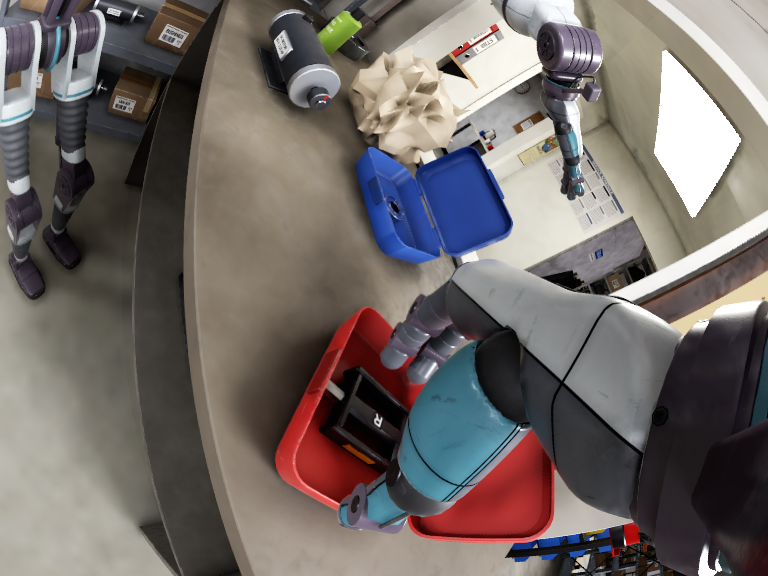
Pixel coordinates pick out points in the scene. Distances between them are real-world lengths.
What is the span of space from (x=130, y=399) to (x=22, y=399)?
445mm

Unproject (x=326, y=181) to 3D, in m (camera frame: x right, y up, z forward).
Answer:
(-0.087, 0.161, 0.482)

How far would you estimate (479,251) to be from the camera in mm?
3578

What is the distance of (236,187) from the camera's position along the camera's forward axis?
33.9 cm

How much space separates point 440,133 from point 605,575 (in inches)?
425.62

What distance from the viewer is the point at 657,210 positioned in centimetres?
238.0

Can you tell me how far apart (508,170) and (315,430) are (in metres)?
3.637

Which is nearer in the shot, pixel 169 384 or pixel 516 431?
pixel 516 431

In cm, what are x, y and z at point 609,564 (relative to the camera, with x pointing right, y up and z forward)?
(608.8, -746.5, 529.0)

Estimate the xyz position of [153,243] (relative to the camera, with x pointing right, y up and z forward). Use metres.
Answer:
(-0.556, 0.107, 0.668)

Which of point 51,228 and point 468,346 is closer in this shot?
point 468,346

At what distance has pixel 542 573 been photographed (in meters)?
2.668

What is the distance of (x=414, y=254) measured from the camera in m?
0.536

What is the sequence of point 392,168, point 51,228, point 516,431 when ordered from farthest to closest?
1. point 51,228
2. point 392,168
3. point 516,431

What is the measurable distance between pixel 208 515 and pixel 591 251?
30.154 feet

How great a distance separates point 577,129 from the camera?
448 mm

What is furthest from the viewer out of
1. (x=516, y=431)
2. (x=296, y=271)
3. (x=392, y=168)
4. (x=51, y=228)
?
(x=51, y=228)

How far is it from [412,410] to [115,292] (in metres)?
1.438

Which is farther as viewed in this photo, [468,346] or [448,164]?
[448,164]

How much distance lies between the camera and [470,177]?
628 mm

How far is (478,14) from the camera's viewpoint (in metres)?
0.800

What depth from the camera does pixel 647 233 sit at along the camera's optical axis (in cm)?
244.6

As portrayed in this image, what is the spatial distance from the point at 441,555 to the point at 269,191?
51.6 cm
